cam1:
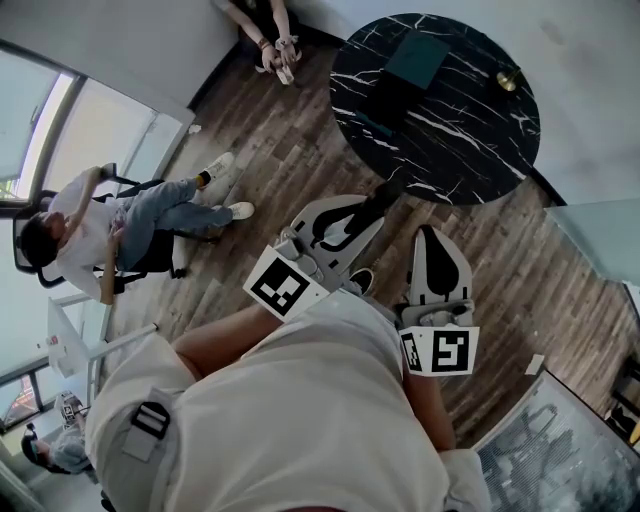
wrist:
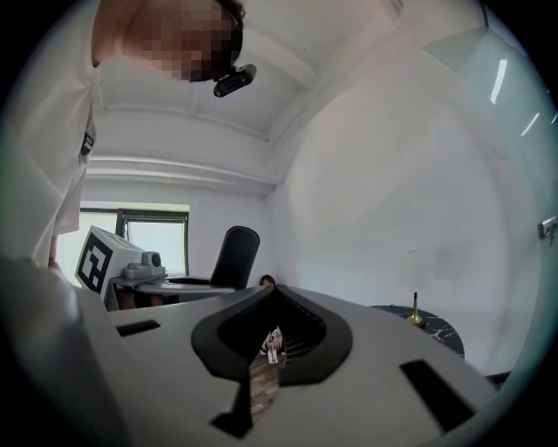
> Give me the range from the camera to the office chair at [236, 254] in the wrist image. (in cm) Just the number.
14.9
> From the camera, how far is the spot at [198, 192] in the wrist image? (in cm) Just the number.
147.4
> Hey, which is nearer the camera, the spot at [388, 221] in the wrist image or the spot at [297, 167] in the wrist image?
spot at [388, 221] in the wrist image
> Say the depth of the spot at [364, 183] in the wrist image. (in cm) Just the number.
83.1
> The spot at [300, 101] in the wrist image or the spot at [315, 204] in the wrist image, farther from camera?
spot at [300, 101] in the wrist image
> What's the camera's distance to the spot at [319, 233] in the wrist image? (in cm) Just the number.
117.0
